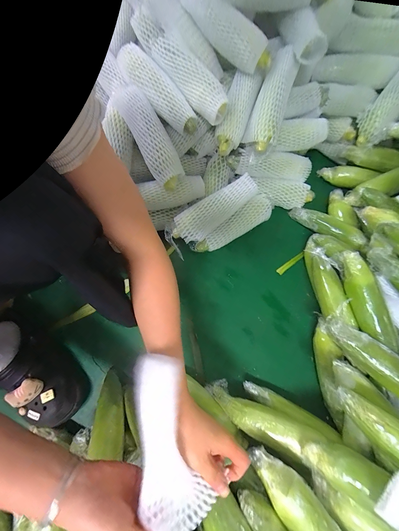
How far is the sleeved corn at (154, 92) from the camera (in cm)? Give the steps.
Opposite edges: (121, 48), (194, 131)
Physical size ≈ 24.3 cm
Size in pixels = √((194 − 121)² + (131 − 48)²) = 111 px
Focal length ≈ 230 px
Distance from the camera = focal length × physical size / size in pixels = 230 × 24.3 / 111 = 50.4 cm
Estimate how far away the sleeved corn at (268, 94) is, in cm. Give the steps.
Opposite edges: (291, 45), (256, 151)
Physical size ≈ 25.3 cm
Size in pixels = √((291 − 256)² + (151 − 45)²) = 112 px
Distance from the camera = focal length × physical size / size in pixels = 230 × 25.3 / 112 = 52.0 cm
